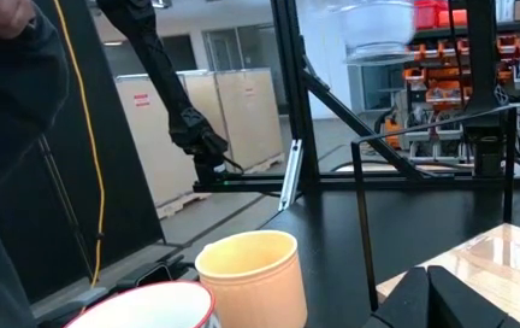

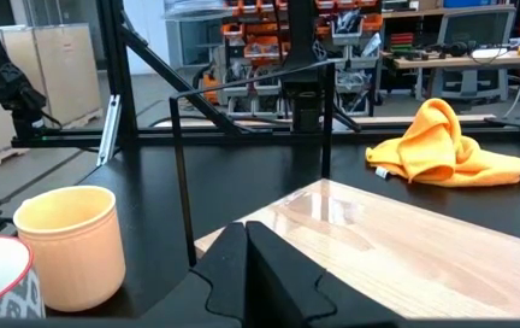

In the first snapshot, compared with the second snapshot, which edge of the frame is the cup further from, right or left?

Left.

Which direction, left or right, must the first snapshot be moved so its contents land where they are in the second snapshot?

Left.

